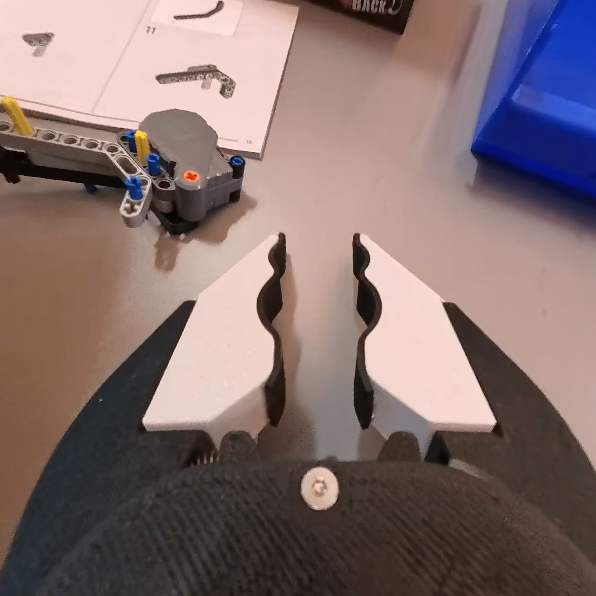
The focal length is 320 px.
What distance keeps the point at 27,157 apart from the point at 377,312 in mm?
169

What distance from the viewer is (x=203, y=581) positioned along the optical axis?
4.6cm

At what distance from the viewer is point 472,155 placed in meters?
0.18

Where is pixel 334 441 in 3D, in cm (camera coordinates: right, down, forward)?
(1.7, 6.0, 14.3)

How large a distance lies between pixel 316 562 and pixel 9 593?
0.04 meters

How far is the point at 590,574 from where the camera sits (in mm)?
45

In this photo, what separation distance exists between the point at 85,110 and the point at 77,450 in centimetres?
19.0

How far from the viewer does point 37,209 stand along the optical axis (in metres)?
0.16

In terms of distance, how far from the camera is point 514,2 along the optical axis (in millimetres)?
194

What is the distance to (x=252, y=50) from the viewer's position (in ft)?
0.63

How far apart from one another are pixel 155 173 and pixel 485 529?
156 millimetres

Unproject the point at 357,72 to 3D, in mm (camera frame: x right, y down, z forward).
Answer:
(39, -148, 192)

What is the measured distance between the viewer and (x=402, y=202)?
0.17 m

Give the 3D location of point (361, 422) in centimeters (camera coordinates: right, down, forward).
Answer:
(2.6, 4.8, 13.3)

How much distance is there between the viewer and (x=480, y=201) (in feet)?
0.57

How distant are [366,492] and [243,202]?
0.15m

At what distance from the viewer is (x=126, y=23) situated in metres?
0.19
